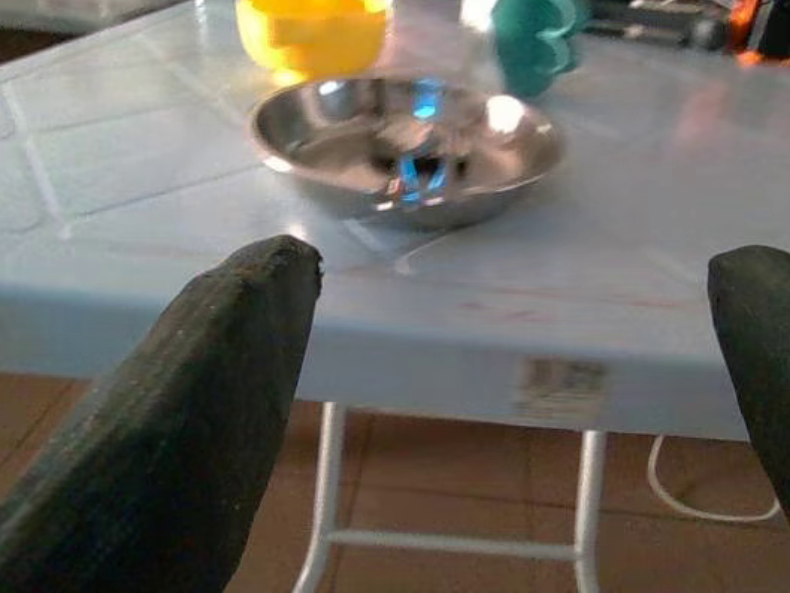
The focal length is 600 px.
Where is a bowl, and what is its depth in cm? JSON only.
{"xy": [312, 33], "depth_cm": 39.1}
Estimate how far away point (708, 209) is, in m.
0.331
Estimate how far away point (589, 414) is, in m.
0.233
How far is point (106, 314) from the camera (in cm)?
22.1
